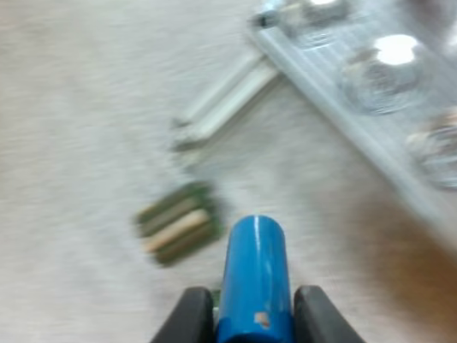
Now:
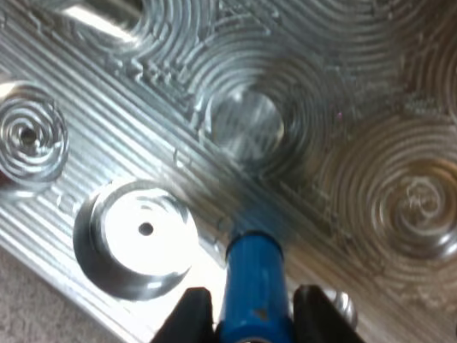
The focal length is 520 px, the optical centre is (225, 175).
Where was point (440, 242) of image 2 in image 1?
out of view
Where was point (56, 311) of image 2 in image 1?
[329, 235]
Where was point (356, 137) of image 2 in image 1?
out of view
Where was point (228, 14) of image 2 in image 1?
out of view
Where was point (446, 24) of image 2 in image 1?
out of view
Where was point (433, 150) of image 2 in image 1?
out of view
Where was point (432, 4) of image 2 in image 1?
out of view
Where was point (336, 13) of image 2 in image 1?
out of view
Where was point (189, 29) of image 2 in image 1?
out of view
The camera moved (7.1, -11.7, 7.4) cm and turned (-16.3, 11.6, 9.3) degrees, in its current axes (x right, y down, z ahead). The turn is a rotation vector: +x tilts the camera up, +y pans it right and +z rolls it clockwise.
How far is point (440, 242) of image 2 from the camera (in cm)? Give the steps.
Same point in image 1: out of view, so can't triangulate
Estimated depth ≈ 16.1 cm
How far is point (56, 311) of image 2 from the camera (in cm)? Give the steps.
Same point in image 1: (329, 235)
Lens distortion: small
Without the rotation = (329, 235) rotated by (16.3, -11.6, -9.3) degrees = (219, 77)
Parallax in y = 77 - 311 = -234 px
Pixels from centre = 77 - 175 = -98 px
Depth = (focal length × move down - pixels from centre × move ahead) / parallax = (520 × (-11.7) - (-98) × 7.4) / (-234) = (-6084 - (-725.2)) / (-234) = -5358.8 / (-234) = 22.9 cm
